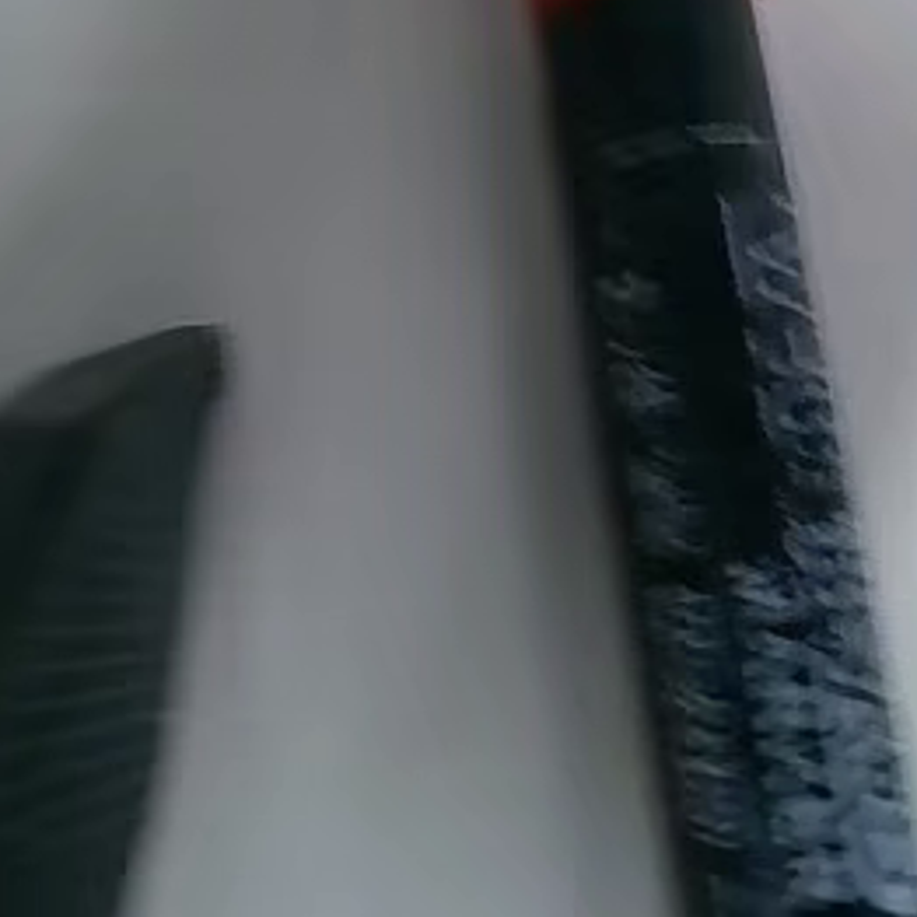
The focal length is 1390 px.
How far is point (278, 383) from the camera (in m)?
0.101
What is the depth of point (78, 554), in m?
0.070
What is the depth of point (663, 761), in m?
0.089
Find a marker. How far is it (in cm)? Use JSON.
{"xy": [750, 582], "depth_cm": 8.9}
